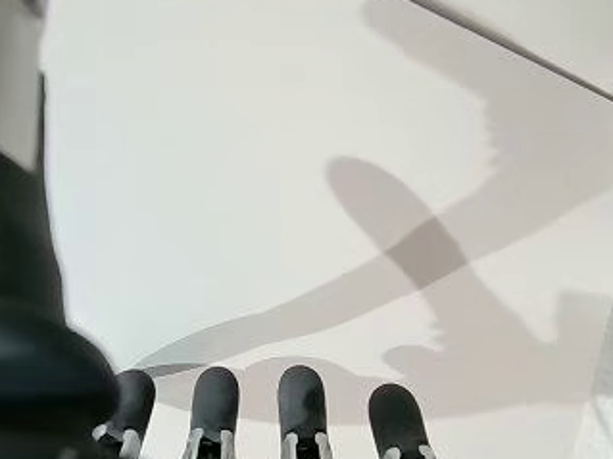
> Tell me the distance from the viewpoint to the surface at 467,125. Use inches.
Roughly 12.3 in.
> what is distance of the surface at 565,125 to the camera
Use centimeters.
Roughly 40.7 cm.
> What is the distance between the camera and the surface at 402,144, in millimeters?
Roughly 275 mm.
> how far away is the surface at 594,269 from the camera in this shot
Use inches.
Roughly 21.0 in.
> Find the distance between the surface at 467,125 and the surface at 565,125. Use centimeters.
Roughly 12.7 cm.
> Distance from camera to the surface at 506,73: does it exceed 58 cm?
No.
